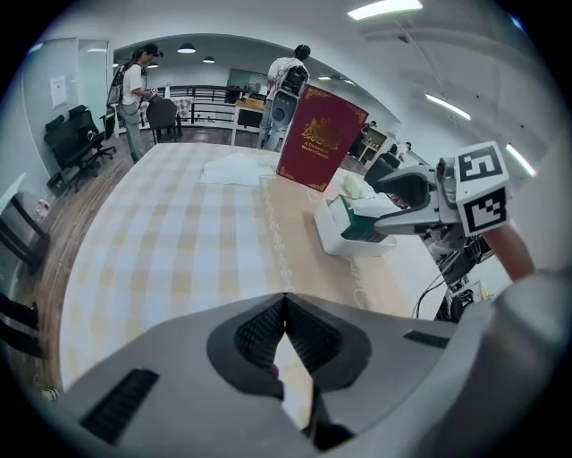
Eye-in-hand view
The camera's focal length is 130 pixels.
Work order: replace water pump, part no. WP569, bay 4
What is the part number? The part number is WP569.
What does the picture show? A wide-angle view from a gripper shows a table with a checked cloth, an upright dark red book, a white bin of items and a second gripper on the right.
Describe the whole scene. A table with a pale yellow and white checked cloth fills the middle of a room, with a dark red book with gold decoration standing on it next to a white bin. A gripper's jaws are at the bottom, and another gripper with black and white square markers reaches in from the right. People are standing in the background, and there are black office chairs on the left.
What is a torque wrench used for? A torque wrench is used to tighten bolts or nuts to a set torque.
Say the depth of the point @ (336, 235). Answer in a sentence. The point @ (336, 235) sits about 25.0 cm away.
